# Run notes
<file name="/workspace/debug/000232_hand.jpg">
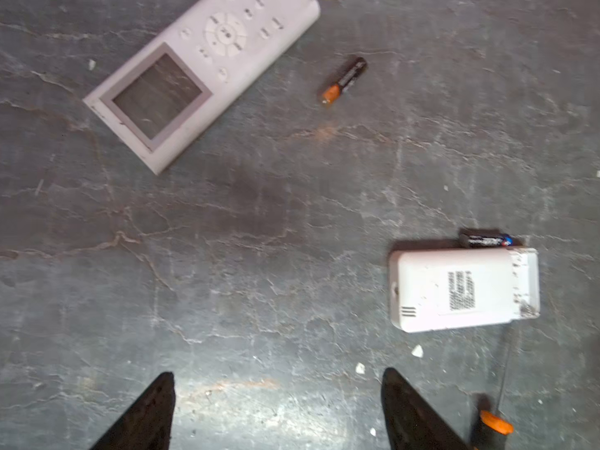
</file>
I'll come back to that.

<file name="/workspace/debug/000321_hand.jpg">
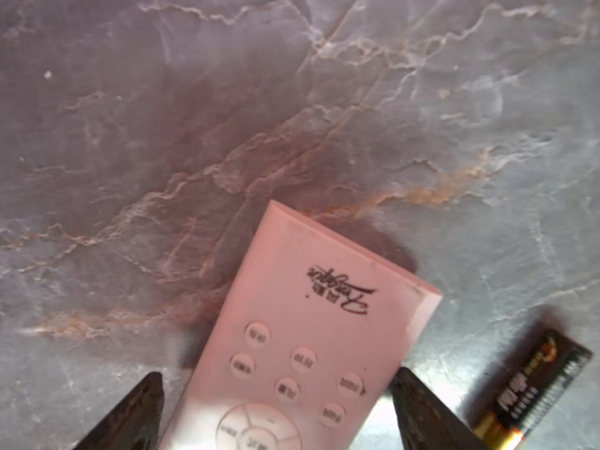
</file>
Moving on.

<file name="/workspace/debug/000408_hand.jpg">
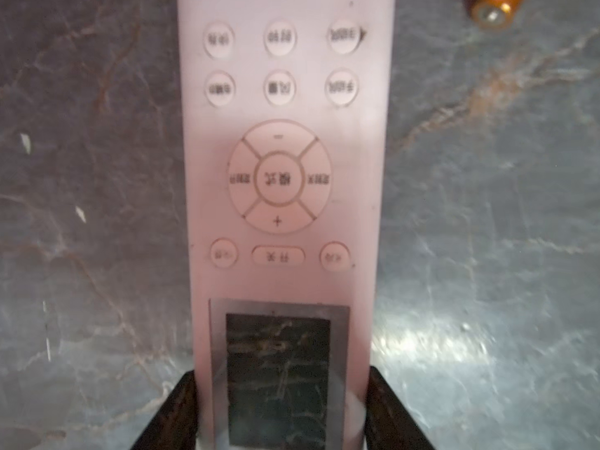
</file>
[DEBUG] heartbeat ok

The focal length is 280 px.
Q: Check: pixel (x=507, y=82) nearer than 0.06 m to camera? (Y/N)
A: N
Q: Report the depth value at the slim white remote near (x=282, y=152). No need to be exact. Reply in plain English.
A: In this image, the depth of the slim white remote near (x=282, y=152) is roughly 0.07 m.
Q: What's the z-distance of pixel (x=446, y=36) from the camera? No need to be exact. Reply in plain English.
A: The distance between the lens and pixel (x=446, y=36) is 0.09 m.
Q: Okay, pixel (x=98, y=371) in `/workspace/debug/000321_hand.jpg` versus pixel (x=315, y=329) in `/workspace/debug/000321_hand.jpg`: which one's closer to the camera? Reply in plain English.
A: Between pixel (x=98, y=371) in `/workspace/debug/000321_hand.jpg` and pixel (x=315, y=329) in `/workspace/debug/000321_hand.jpg`, the one closer to the camera is pixel (x=315, y=329) in `/workspace/debug/000321_hand.jpg`.
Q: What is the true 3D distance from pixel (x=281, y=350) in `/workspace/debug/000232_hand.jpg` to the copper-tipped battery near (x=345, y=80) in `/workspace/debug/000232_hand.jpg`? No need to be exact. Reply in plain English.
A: The Euclidean distance from pixel (x=281, y=350) in `/workspace/debug/000232_hand.jpg` to the copper-tipped battery near (x=345, y=80) in `/workspace/debug/000232_hand.jpg` measures 0.18 m.
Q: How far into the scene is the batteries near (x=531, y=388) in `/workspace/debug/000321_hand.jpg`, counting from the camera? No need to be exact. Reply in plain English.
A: The camera is separated from the batteries near (x=531, y=388) in `/workspace/debug/000321_hand.jpg` by 0.09 m.
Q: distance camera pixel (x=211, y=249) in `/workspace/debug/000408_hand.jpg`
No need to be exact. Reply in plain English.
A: The estimated depth of pixel (x=211, y=249) in `/workspace/debug/000408_hand.jpg` from the camera is 0.08 m.
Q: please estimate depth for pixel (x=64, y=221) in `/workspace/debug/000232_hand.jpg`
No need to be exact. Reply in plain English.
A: The camera sees pixel (x=64, y=221) in `/workspace/debug/000232_hand.jpg` at a depth of 0.16 m.
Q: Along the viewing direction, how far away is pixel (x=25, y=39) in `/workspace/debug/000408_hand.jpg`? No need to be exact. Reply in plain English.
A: The distance between the camera and pixel (x=25, y=39) in `/workspace/debug/000408_hand.jpg` comes out to 0.08 m.
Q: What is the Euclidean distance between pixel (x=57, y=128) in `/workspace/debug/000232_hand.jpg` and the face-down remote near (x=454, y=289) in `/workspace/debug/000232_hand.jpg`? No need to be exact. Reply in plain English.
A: As the crow flies, pixel (x=57, y=128) in `/workspace/debug/000232_hand.jpg` to the face-down remote near (x=454, y=289) in `/workspace/debug/000232_hand.jpg` is 0.28 m.
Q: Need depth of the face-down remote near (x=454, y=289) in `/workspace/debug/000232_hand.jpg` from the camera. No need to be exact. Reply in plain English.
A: From the lens, the face-down remote near (x=454, y=289) in `/workspace/debug/000232_hand.jpg` is about 0.21 m away.
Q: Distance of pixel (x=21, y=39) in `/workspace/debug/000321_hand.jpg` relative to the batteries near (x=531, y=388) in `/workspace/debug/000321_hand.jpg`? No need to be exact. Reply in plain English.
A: The batteries near (x=531, y=388) in `/workspace/debug/000321_hand.jpg` and pixel (x=21, y=39) in `/workspace/debug/000321_hand.jpg` are 0.20 m apart.
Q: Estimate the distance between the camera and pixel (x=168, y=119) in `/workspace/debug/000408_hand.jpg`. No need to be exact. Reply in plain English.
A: The scene depth at pixel (x=168, y=119) in `/workspace/debug/000408_hand.jpg` is 0.09 m.
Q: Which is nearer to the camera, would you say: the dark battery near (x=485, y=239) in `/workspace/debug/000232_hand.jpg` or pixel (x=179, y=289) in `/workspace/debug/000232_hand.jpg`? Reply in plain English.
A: Comparing how far the dark battery near (x=485, y=239) in `/workspace/debug/000232_hand.jpg` and pixel (x=179, y=289) in `/workspace/debug/000232_hand.jpg` are from the camera, the nearer is pixel (x=179, y=289) in `/workspace/debug/000232_hand.jpg`.
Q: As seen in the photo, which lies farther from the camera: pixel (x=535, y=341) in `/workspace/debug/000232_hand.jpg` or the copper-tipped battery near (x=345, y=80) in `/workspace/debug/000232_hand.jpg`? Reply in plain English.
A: Of pixel (x=535, y=341) in `/workspace/debug/000232_hand.jpg` and the copper-tipped battery near (x=345, y=80) in `/workspace/debug/000232_hand.jpg`, the one farther from the camera is pixel (x=535, y=341) in `/workspace/debug/000232_hand.jpg`.
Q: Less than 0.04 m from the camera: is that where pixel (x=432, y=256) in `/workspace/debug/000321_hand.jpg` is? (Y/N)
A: N
